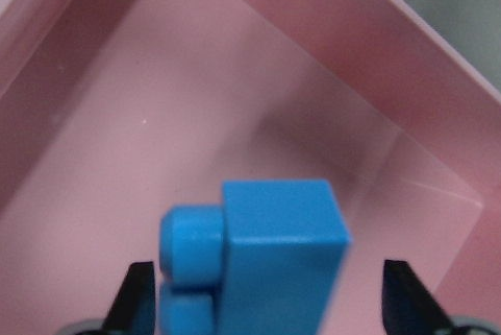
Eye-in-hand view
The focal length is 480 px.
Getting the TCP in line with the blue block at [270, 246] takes 0.1cm left and 1.4cm up.
